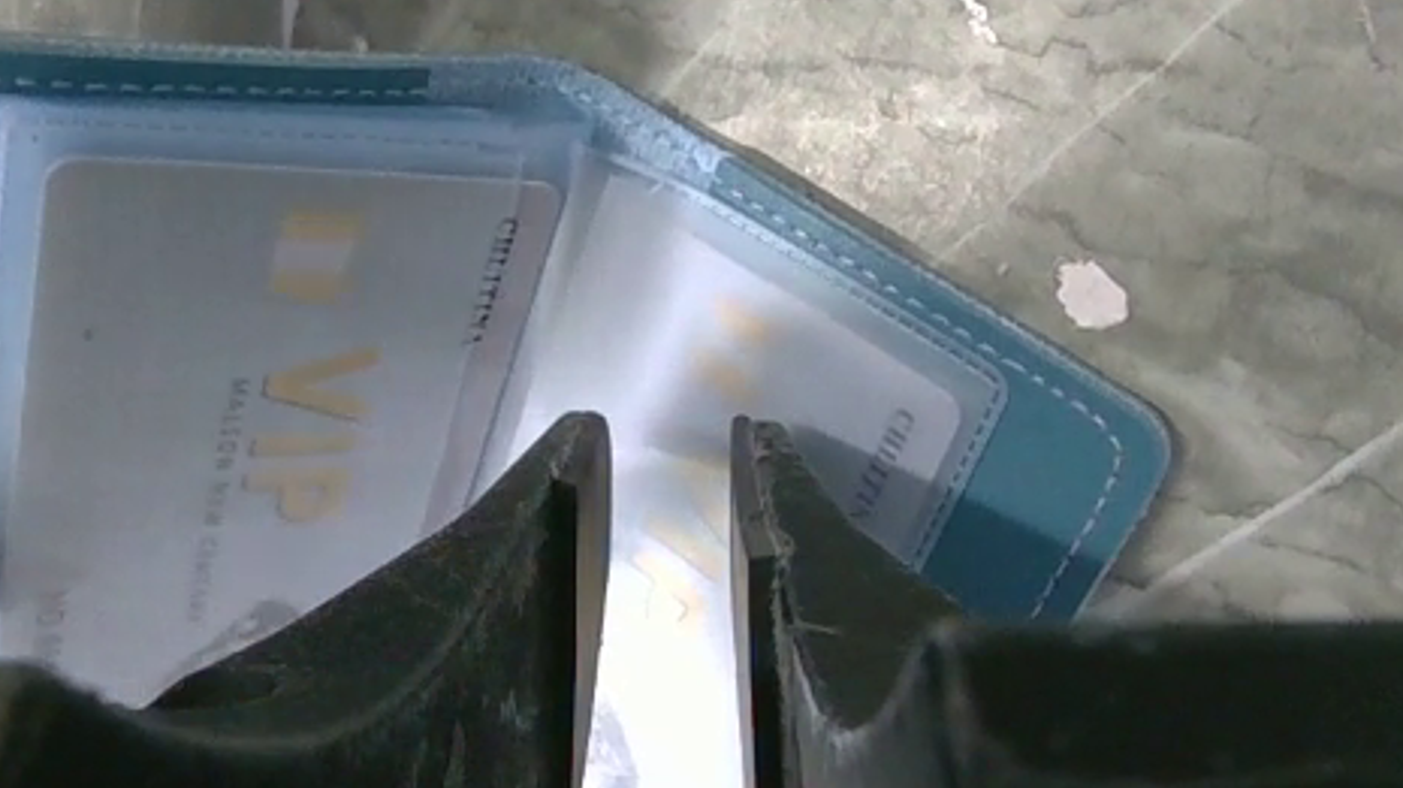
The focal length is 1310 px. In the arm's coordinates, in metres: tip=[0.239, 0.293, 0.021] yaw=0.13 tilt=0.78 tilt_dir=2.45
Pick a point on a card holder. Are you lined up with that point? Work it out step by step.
Card holder: at (710, 300)
Where the gripper would land if it went straight down: (717, 422)
Error right in the picture: about -0.002 m
Error up in the picture: about 0.014 m
Picture right, in the arm's axes = (cos(yaw), sin(yaw)) = (cos(0.13), sin(0.13)) = (0.992, 0.130)
Picture up, in the arm's axes = (-sin(yaw), cos(yaw)) = (-0.130, 0.992)
Move = error right * picture right + error up * picture up = -0.002 * (0.992, 0.130) + 0.014 * (-0.130, 0.992) = (-0.004, 0.014) m
Target = tip + move = (0.239, 0.293) + (-0.004, 0.014) = (0.235, 0.307) m
Length of the move = sqrt((-0.004)^2 + 0.014^2) = 0.015 m
Lined up (within 0.02 m)? 0.015 < 0.02, so yes
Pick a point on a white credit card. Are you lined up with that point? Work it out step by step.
White credit card: at (276, 306)
Where the gripper would land if it went straight down: (717, 422)
Error right in the picture: about -0.032 m
Error up in the picture: about 0.018 m
Picture right, in the arm's axes = (cos(yaw), sin(yaw)) = (cos(0.13), sin(0.13)) = (0.992, 0.130)
Picture up, in the arm's axes = (-sin(yaw), cos(yaw)) = (-0.130, 0.992)
Move = error right * picture right + error up * picture up = -0.032 * (0.992, 0.130) + 0.018 * (-0.130, 0.992) = (-0.034, 0.014) m
Target = tip + move = (0.239, 0.293) + (-0.034, 0.014) = (0.205, 0.307) m
Length of the move = sqrt((-0.034)^2 + 0.014^2) = 0.037 m
Lined up (within 0.02 m)? 0.037 >= 0.02, so no
